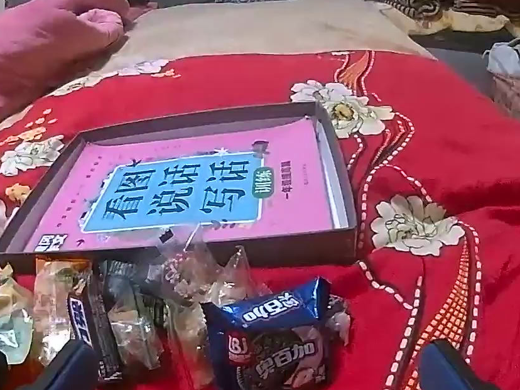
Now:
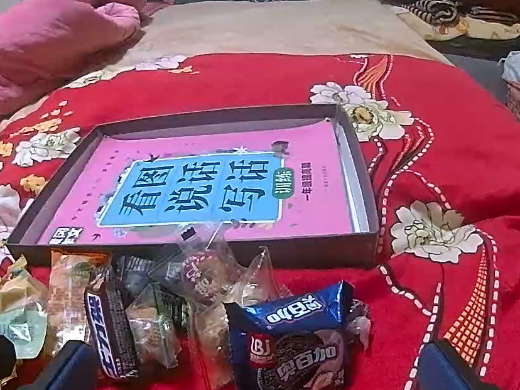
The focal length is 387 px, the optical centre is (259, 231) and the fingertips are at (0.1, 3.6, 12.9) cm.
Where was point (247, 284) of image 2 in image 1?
[224, 283]
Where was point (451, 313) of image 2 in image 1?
[432, 305]
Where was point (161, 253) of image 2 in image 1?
[141, 256]
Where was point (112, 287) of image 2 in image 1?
[93, 291]
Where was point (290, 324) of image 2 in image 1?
[266, 322]
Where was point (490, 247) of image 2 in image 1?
[471, 239]
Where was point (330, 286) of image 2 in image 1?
[307, 282]
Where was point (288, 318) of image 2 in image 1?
[264, 316]
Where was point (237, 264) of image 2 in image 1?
[216, 264]
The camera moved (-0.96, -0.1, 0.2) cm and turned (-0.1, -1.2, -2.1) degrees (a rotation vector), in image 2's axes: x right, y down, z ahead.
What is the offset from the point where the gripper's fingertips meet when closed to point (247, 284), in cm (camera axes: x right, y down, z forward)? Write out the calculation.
Match in image 1: (224, 283)
Lens distortion: small
Without the rotation = (224, 283) rotated by (0.1, 1.2, 2.1) degrees = (230, 281)
Shift in x = 230 - 247 = -17 px
Pixels from centre = 230 - 259 = -29 px
Depth = (focal length * move right - pixels from centre * move ahead) / shift = (387 * (-0.96) - (-29) * 0.2) / (-17) = (-371.52 - (-5.8)) / (-17) = -365.72 / (-17) = 21.5 cm
Right of the camera = (x - centre x) * depth / focal length = (247 - 259) * 21.5 / 387 = -0.7 cm
Down from the camera = (y - centre y) * depth / focal length = (284 - 231) * 21.5 / 387 = 2.9 cm
Offset = (right, down, depth) - fingertips = (-0.7, 2.9, 21.5) - (0.1, 3.6, 12.9) = (-0.8, -0.7, 8.6) cm
Would closing now pinch that exact spot? no
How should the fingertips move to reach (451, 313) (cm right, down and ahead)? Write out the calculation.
Match in image 1: (432, 305)
Lens distortion: too large to triangulate
Estimated depth ~ 22.4 cm
Right of the camera ~ 12.4 cm
Down from the camera ~ 5.3 cm
Offset = (right, down, depth) - fingertips = (12.4, 5.3, 22.4) - (0.1, 3.6, 12.9) = (12.3, 1.7, 9.5) cm
Would closing now pinch that exact spot? no
